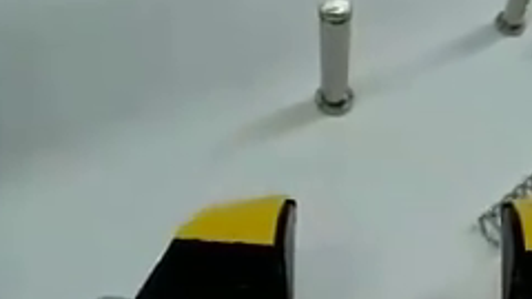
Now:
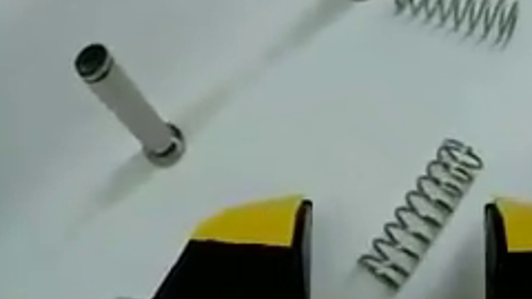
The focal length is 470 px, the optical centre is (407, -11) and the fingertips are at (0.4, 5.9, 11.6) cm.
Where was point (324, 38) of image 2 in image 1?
[476, 58]
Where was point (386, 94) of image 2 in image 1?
[519, 108]
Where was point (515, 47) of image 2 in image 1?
out of view
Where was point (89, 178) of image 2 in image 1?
[254, 112]
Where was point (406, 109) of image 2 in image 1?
out of view
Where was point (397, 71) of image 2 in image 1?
[530, 95]
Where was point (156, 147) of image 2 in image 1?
[332, 97]
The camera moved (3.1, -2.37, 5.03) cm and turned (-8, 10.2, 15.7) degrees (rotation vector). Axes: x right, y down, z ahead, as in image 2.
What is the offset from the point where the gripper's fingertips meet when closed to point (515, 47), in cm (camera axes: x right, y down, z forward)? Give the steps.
Match in image 1: out of view, so can't triangulate
Depth ≈ 18.8 cm
Right of the camera = (x - centre x) × depth / focal length = (515 - 407) × 18.8 / 470 = 4.3 cm
Down from the camera = (y - centre y) × depth / focal length = (47 - (-11)) × 18.8 / 470 = 2.3 cm
From the fingertips = (right, down, depth) - fingertips = (4.3, 2.3, 18.8) - (0.4, 5.9, 11.6) = (3.9, -3.6, 7.2) cm
Would closing now pinch that exact spot? no
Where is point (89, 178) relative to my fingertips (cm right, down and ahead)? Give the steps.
Match in image 1: (254, 112)
Lens distortion: too large to triangulate
Depth ≈ 13.8 cm
Right of the camera ≈ -12.1 cm
Down from the camera ≈ 7.2 cm
From the fingertips = (right, down, depth) - fingertips = (-12.1, 7.2, 13.8) - (0.4, 5.9, 11.6) = (-12.5, 1.3, 2.2) cm
Would closing now pinch that exact spot? no
